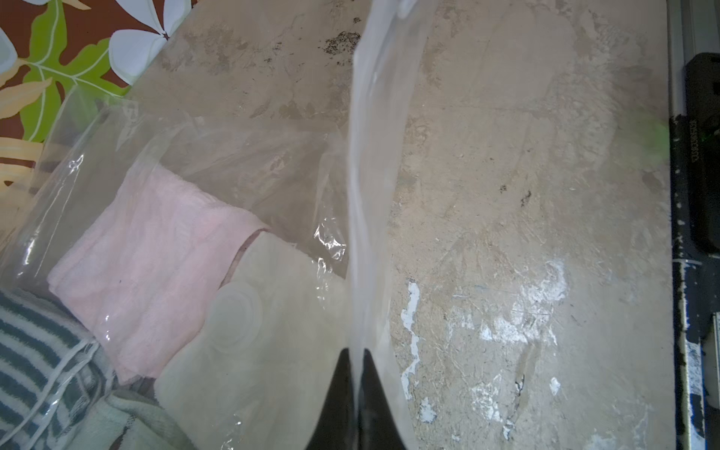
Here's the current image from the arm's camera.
- The surface at [457, 133] vs the surface at [347, 399]: is the first one nearer the camera? Answer in JSON.
- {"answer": false}
- Need depth of the surface at [447, 120] from the camera. Measure in centimeters. Answer in JSON.
- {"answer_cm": 28.7}
- The surface at [427, 327] or the surface at [146, 36]: which one is nearer the camera? Answer in JSON.
- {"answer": "surface at [427, 327]"}
